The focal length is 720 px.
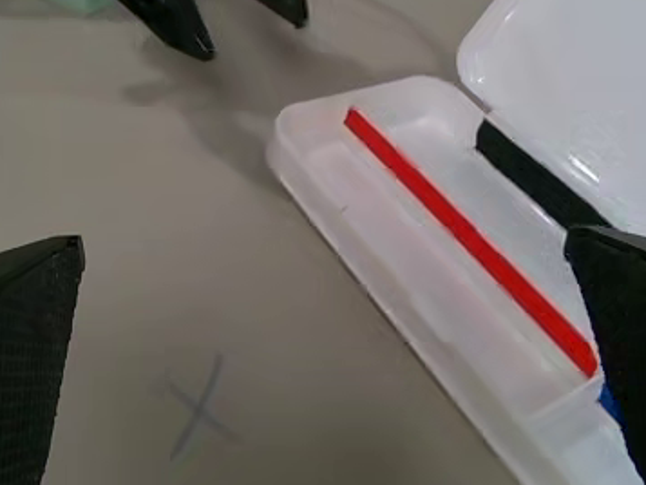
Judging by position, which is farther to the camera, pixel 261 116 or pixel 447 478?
pixel 261 116

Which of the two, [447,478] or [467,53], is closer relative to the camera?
[447,478]

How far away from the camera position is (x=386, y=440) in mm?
203

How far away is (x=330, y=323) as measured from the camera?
0.751ft

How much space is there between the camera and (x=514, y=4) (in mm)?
281

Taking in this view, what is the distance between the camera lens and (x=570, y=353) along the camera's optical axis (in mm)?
227

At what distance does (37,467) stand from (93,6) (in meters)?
0.289

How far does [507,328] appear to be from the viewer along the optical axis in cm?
23.4

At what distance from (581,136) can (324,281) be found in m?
0.106

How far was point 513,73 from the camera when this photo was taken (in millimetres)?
278

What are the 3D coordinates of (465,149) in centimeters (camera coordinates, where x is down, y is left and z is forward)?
(-3.9, -5.8, 29.7)

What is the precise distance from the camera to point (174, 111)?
29.0 cm

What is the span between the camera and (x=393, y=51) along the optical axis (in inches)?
14.01

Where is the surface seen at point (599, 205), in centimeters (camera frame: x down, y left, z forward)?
(-1.3, -9.5, 25.2)

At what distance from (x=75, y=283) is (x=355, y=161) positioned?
19.0 cm

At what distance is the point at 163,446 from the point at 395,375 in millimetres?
72

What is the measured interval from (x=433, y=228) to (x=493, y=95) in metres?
0.063

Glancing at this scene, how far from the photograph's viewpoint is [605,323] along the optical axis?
0.096 meters

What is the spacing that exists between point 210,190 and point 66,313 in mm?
168

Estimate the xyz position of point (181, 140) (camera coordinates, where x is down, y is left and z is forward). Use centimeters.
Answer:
(-4.1, 5.6, 27.8)

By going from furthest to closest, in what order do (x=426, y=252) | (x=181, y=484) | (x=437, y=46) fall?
(x=437, y=46) → (x=426, y=252) → (x=181, y=484)

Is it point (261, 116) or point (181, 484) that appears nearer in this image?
point (181, 484)

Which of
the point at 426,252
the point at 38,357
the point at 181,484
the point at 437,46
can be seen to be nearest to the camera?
the point at 38,357
